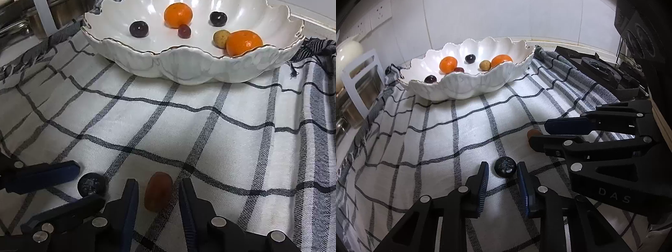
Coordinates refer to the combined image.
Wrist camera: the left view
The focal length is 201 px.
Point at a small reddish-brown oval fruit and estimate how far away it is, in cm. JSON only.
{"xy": [158, 195], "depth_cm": 12.8}
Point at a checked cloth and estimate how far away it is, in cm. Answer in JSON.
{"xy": [221, 134], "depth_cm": 16.3}
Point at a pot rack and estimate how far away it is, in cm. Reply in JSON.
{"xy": [39, 2], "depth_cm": 27.0}
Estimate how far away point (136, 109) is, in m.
0.195
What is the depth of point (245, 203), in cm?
12.4
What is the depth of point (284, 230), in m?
0.105
